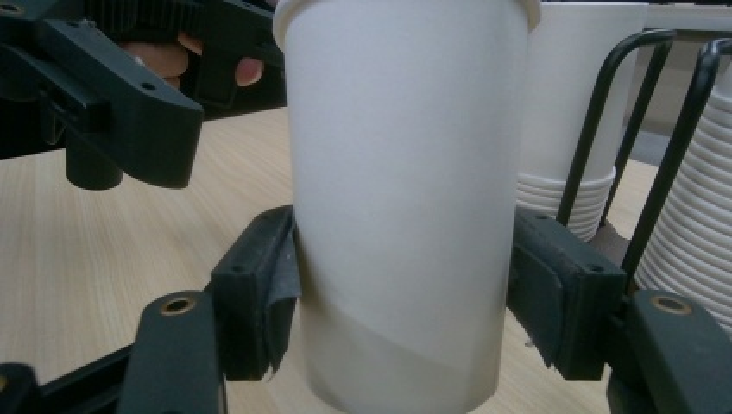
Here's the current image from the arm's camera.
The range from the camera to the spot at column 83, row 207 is 297 mm.
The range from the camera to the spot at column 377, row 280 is 69 mm.
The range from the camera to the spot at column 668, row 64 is 1265 mm.
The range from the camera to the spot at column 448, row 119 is 61 mm.
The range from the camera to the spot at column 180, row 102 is 80 mm.
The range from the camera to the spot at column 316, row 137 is 67 mm.
